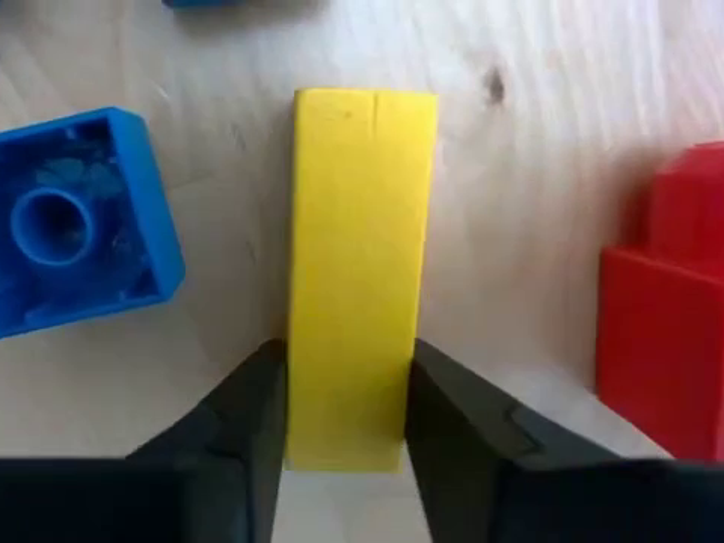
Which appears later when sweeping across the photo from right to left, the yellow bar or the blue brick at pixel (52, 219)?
the blue brick
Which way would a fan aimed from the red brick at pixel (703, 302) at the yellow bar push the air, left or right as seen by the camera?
left
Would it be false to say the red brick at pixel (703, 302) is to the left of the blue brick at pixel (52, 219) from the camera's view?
yes
